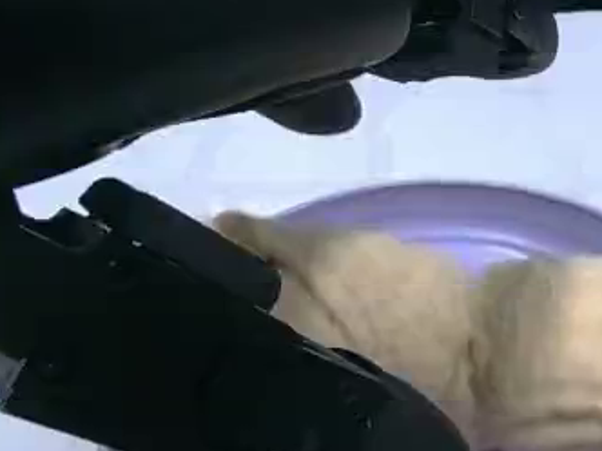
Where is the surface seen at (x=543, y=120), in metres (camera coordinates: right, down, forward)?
(0.129, -0.057, 0.368)

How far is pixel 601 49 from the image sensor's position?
42.6cm

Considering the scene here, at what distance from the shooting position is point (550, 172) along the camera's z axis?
1.082 ft

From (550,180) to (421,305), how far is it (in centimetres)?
16.7

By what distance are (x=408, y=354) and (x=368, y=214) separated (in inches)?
4.27

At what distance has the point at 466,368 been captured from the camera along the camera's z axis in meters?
0.186

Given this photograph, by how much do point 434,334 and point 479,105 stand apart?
0.761ft

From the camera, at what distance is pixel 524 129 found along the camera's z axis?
1.188 feet

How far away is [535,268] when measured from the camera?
18.7cm

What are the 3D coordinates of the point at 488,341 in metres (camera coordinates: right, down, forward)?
(0.050, 0.031, 0.185)

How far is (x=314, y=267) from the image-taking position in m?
0.188

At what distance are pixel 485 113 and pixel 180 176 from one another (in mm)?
163

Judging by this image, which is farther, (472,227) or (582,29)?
(582,29)

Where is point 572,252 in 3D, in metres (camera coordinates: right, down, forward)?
(0.103, 0.010, 0.262)

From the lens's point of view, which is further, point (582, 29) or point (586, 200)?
point (582, 29)

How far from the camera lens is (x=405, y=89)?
411mm

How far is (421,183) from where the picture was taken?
286mm

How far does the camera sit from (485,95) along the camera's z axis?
397 mm

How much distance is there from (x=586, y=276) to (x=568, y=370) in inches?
1.04

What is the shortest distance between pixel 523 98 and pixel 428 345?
0.245 metres
